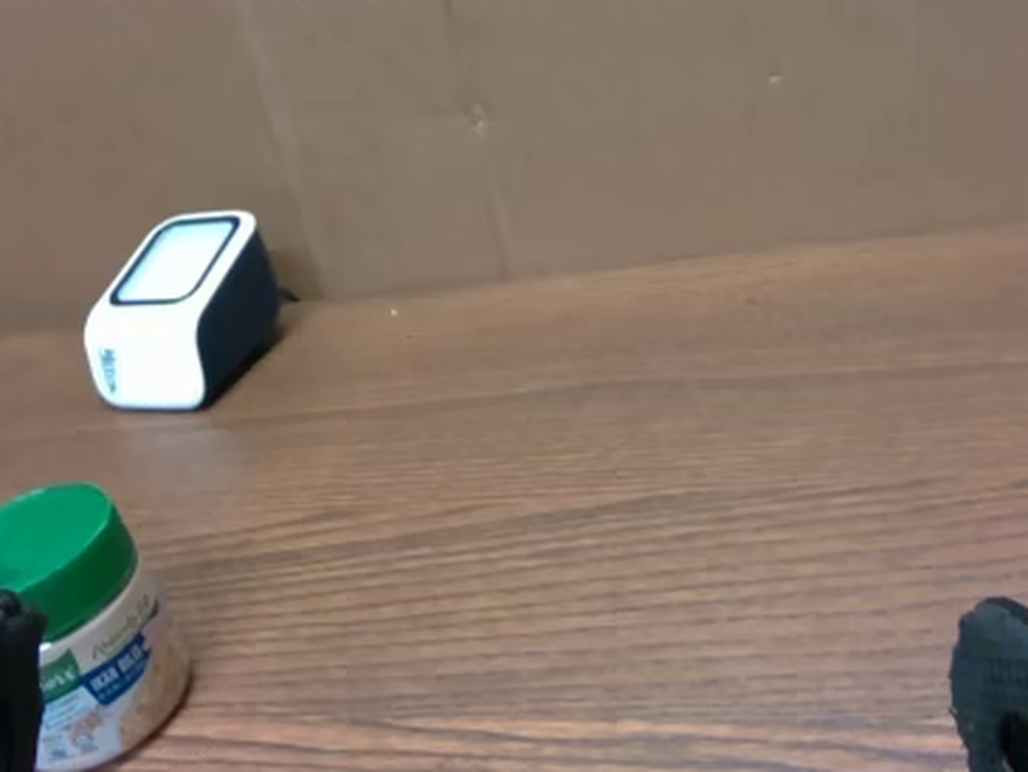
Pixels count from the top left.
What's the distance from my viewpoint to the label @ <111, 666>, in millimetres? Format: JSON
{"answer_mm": 317}
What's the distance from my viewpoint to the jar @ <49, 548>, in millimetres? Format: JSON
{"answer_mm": 313}
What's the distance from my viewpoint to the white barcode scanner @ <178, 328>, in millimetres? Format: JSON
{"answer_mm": 552}
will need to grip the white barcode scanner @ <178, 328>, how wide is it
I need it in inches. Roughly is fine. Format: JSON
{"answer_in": 6}
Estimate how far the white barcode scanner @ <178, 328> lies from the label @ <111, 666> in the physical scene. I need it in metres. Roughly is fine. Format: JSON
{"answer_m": 0.27}
